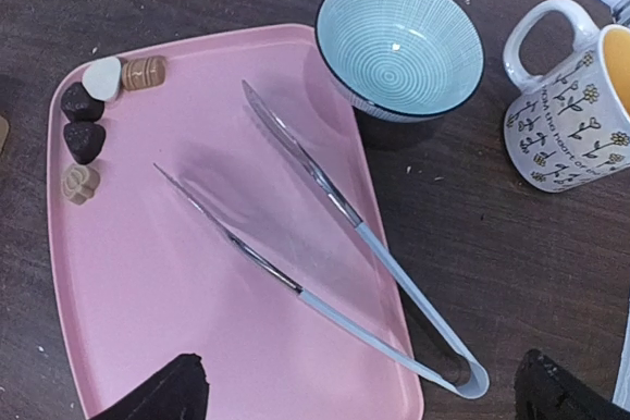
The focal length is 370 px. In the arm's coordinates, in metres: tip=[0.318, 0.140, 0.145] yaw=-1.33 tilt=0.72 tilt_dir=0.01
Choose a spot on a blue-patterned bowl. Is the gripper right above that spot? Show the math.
Blue-patterned bowl: pixel (403, 50)
Going straight down, the gripper lands at: (318, 329)
Error right in the picture ≈ 0.058 m
Error up in the picture ≈ 0.192 m
Picture right, in the arm's axes = (cos(yaw), sin(yaw)) = (cos(-1.33), sin(-1.33)) = (0.238, -0.971)
Picture up, in the arm's axes = (-sin(yaw), cos(yaw)) = (0.971, 0.238)
Move = error right · picture right + error up · picture up = 0.058 · (0.238, -0.971) + 0.192 · (0.971, 0.238) = (0.200, -0.011) m
Goal = tip + move = (0.318, 0.140) + (0.200, -0.011) = (0.518, 0.129) m
Length of the move = √(0.200² + (-0.011)²) = 0.200 m
Lined up (within 0.02 m)? 0.200 ≥ 0.02, so no
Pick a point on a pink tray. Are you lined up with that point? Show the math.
Pink tray: pixel (153, 287)
Going straight down, the gripper lands at: (318, 329)
Error right in the picture ≈ -0.105 m
Error up in the picture ≈ 0.022 m
Picture right, in the arm's axes = (cos(yaw), sin(yaw)) = (cos(-1.33), sin(-1.33)) = (0.238, -0.971)
Picture up, in the arm's axes = (-sin(yaw), cos(yaw)) = (0.971, 0.238)
Move = error right · picture right + error up · picture up = -0.105 · (0.238, -0.971) + 0.022 · (0.971, 0.238) = (-0.004, 0.107) m
Goal = tip + move = (0.318, 0.140) + (-0.004, 0.107) = (0.314, 0.247) m
Length of the move = √((-0.004)² + 0.107²) = 0.107 m
Lined up (within 0.02 m)? 0.107 ≥ 0.02, so no
